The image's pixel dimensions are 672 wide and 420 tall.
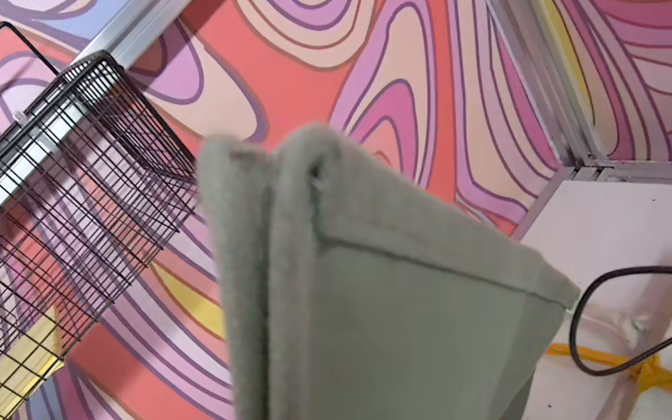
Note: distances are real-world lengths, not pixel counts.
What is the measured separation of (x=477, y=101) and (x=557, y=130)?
134 mm

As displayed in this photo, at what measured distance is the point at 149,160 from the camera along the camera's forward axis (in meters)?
0.45

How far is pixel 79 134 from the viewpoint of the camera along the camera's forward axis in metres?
0.40

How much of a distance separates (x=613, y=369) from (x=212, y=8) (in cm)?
46.7

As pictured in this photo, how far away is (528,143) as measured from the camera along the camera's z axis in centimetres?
71.4

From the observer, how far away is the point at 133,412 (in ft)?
1.51

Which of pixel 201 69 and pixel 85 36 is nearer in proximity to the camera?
pixel 85 36

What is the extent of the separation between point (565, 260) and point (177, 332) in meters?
0.43

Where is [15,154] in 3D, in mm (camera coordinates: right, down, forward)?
(-232, -37, 360)

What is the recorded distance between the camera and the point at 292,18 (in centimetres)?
52.7

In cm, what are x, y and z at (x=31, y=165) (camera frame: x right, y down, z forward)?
(-22.5, -3.0, 36.7)

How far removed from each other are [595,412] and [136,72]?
0.49 meters

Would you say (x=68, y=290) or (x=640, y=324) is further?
(x=640, y=324)

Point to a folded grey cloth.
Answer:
[369, 403]

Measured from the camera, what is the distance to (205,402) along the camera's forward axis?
497 mm

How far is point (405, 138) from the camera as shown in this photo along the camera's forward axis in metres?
0.61

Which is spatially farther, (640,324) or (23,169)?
(640,324)

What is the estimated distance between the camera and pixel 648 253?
54.4cm
